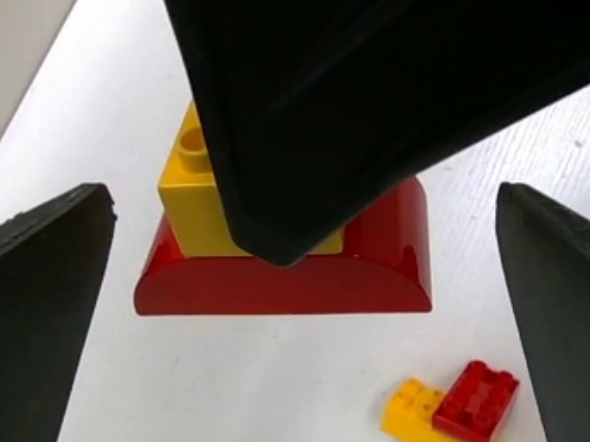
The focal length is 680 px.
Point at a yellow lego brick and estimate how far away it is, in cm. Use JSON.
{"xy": [188, 193], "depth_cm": 11.9}
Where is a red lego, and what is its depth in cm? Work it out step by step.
Pixel: (470, 415)
Edges: (449, 390), (505, 416)
Size in pixels = sqrt((505 - 449)^2 + (416 - 390)^2) = 62 px
True size ≈ 3.2 cm
Depth = focal length * true size / size in pixels = 680 * 3.2 / 62 = 35.1 cm
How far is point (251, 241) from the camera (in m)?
0.114
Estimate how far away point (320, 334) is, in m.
0.449
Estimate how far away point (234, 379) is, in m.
0.464
